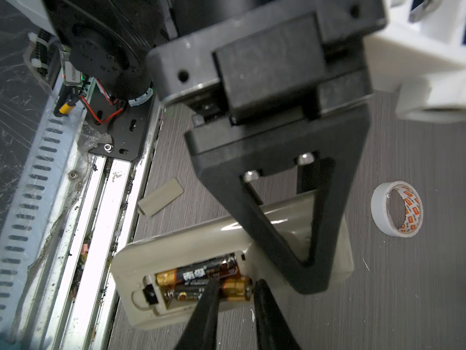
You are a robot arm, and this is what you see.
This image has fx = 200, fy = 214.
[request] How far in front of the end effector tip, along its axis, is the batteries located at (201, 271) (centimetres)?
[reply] 1.1 centimetres
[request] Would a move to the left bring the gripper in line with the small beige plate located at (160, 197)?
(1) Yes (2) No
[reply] 1
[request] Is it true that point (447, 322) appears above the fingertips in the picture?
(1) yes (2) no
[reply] 2
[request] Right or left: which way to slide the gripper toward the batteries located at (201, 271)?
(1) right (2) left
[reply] 2
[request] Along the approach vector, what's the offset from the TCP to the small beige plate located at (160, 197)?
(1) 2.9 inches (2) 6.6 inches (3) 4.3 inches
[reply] 2
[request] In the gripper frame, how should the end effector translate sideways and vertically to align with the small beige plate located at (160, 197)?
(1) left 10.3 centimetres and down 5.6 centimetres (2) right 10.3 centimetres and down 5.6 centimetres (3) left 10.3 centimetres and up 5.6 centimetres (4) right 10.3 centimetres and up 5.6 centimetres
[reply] 1
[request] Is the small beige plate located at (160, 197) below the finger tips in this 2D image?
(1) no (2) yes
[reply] 1
